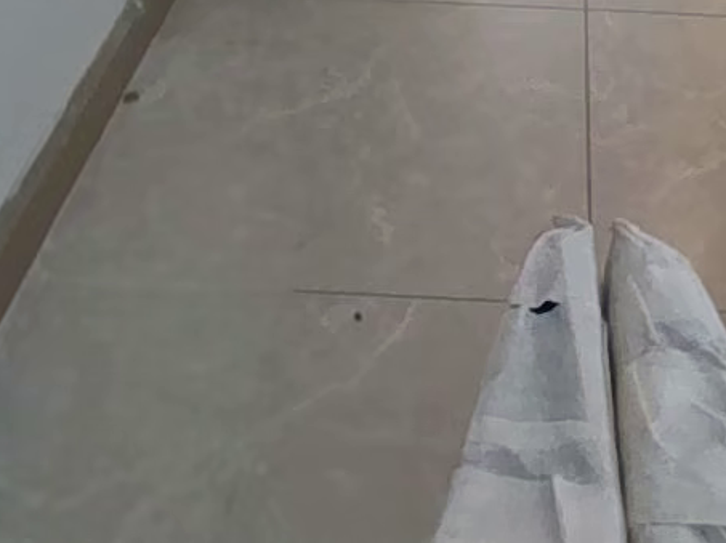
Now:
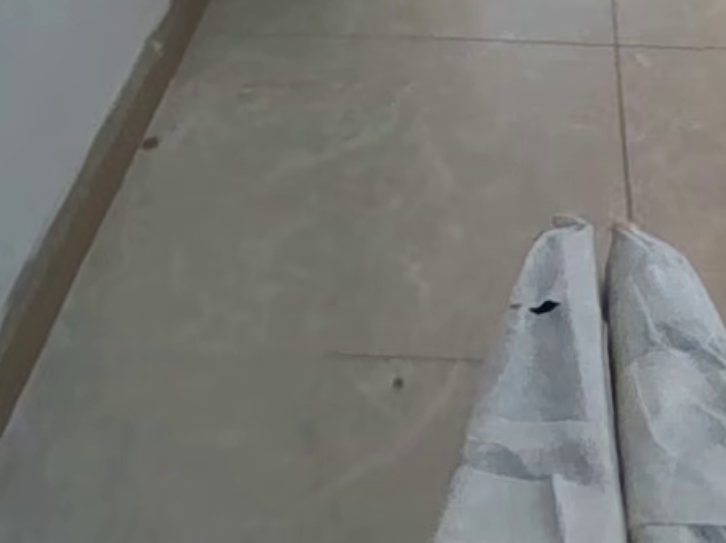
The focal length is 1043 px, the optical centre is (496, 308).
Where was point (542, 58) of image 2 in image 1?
[513, 20]
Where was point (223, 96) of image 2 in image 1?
[203, 54]
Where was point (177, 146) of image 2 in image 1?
[157, 99]
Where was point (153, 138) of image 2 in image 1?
[133, 92]
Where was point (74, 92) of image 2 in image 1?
[55, 41]
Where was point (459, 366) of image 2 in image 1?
[417, 302]
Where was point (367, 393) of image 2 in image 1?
[328, 326]
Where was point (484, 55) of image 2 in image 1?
[458, 17]
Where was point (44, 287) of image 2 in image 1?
[23, 225]
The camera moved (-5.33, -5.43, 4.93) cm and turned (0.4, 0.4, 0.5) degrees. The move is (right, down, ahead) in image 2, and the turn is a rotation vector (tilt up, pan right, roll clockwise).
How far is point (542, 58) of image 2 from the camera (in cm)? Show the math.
In image 1: (513, 20)
Lens distortion: small
With the camera's turn undone = (513, 20) rotated by (-0.4, -0.4, -0.5) degrees = (503, 28)
Disparity in x = 503 - 542 = -39 px
Pixels from centre = 503 - 496 = 7 px
Depth = (focal length * move right - pixels from centre * move ahead) / disparity = (1043 * (-5.33) - 7 * 4.93) / (-39) = (-5559.19 - 34.51) / (-39) = -5593.7 / (-39) = 143.4 cm
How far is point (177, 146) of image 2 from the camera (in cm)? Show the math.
In image 1: (157, 99)
Lens distortion: small
With the camera's turn undone = (157, 99) rotated by (-0.4, -0.4, -0.5) degrees = (148, 109)
Disparity in y = 109 - 146 = -37 px
Pixels from centre = 109 - 308 = -199 px
Depth = (focal length * move down - pixels from centre * move ahead) / disparity = (1043 * (-5.43) - (-199) * 4.93) / (-37) = (-5663.49 - (-981.07)) / (-37) = -4682.42 / (-37) = 126.6 cm
